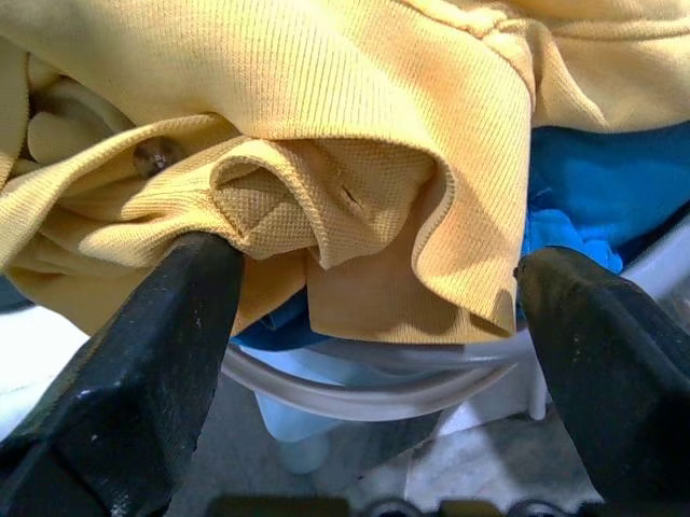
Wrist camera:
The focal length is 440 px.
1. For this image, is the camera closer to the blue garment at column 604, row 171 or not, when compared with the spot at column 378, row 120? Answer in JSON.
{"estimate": false}
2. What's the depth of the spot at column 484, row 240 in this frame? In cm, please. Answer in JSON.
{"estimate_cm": 10.4}
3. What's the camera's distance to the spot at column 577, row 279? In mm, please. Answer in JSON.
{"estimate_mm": 80}
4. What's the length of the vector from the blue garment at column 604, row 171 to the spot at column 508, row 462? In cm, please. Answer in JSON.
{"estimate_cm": 66.4}
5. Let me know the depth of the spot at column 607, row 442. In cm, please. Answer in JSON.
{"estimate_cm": 7.1}
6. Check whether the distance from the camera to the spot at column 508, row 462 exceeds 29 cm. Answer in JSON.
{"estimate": true}
